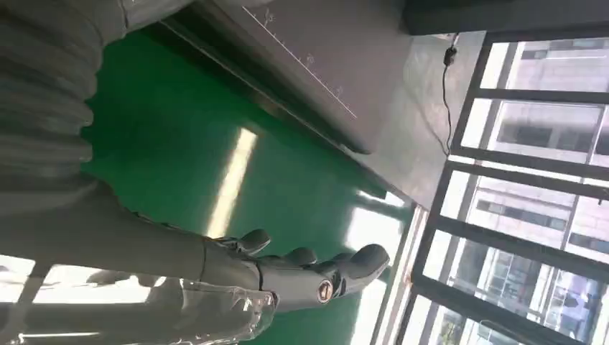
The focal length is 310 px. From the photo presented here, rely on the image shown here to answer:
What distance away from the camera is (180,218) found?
0.28 m

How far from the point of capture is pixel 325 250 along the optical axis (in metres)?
0.49

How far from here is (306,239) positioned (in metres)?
0.44
